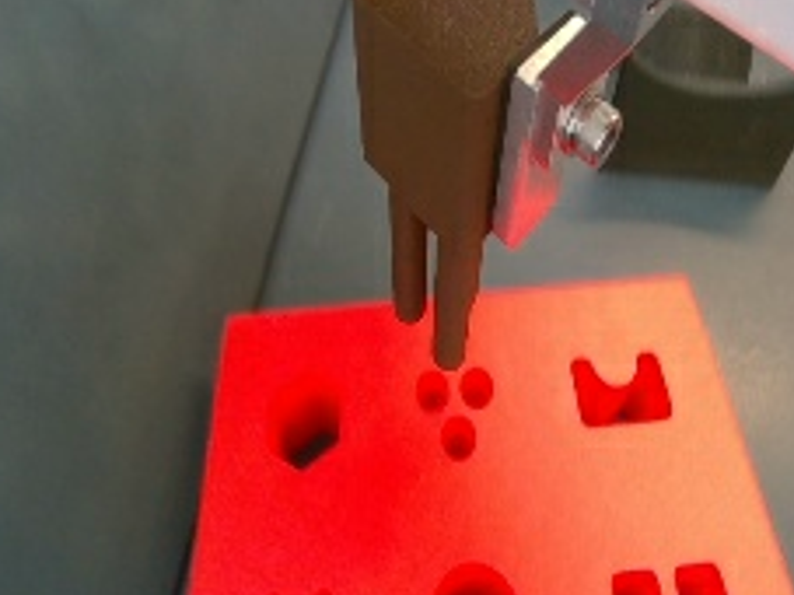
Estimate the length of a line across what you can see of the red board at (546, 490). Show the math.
Actual size ≈ 22.9 cm
Endpoints: (204, 490), (757, 490)
Size in the image = 757 − 204 = 553 px
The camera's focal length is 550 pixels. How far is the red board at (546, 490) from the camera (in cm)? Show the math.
Depth = focal length × actual size / size in the image = 550 × 22.9 / 553 = 22.8 cm
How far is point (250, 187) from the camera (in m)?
0.34
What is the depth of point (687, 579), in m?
0.22
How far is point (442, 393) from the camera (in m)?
0.26
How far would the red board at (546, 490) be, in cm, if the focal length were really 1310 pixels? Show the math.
Depth = focal length × actual size / size in the image = 1310 × 22.9 / 553 = 54.2 cm
